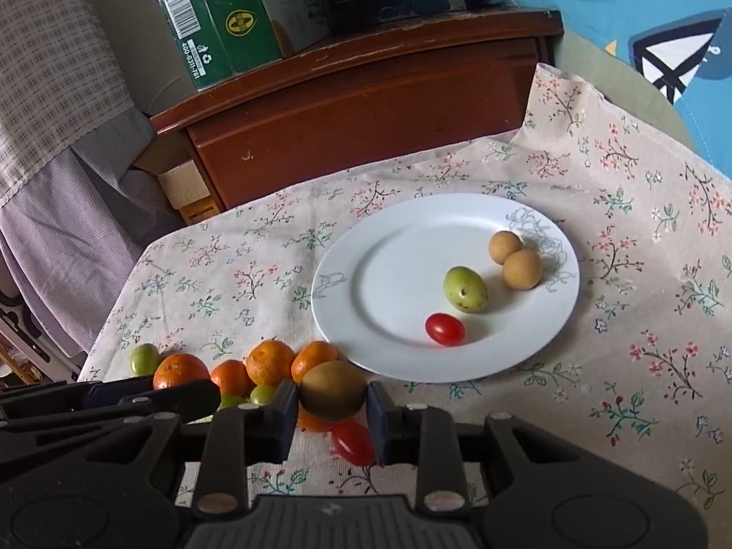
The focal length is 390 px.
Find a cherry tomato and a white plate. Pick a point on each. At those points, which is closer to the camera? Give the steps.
Cherry tomato: pixel (445, 329), depth ≈ 23.1 cm
White plate: pixel (387, 271), depth ≈ 31.0 cm
Compare the depths: 23.1 < 31.0
Answer: cherry tomato
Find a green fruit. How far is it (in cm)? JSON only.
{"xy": [464, 288], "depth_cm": 23.9}
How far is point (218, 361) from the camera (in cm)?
30.7
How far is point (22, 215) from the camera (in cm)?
50.7
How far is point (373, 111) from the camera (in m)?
0.40
